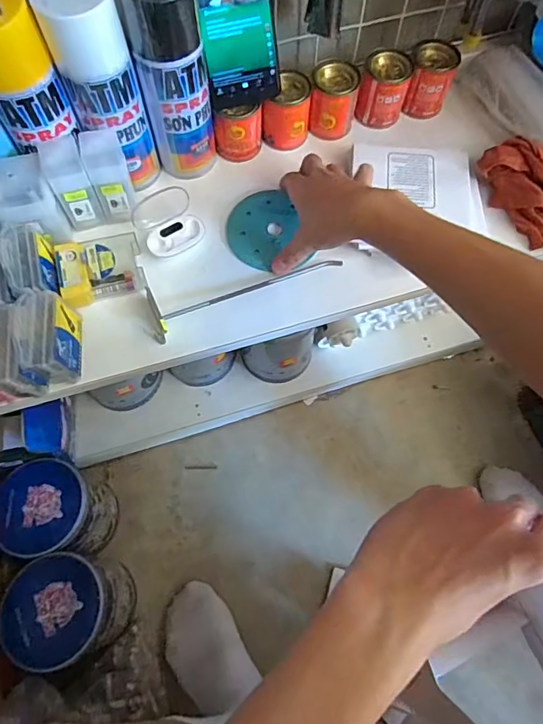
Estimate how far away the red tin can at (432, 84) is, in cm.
57.2
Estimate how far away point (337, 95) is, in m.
0.528
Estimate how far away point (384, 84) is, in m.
0.540
